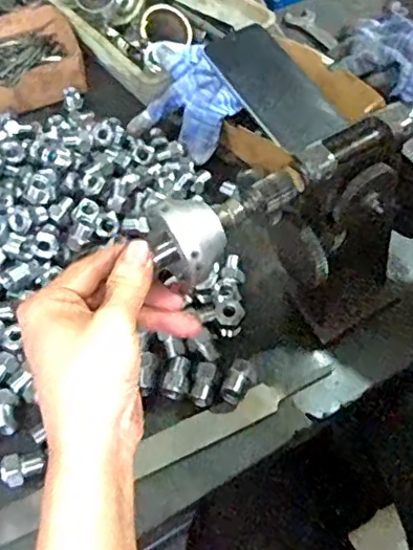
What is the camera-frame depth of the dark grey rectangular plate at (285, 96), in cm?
61.3
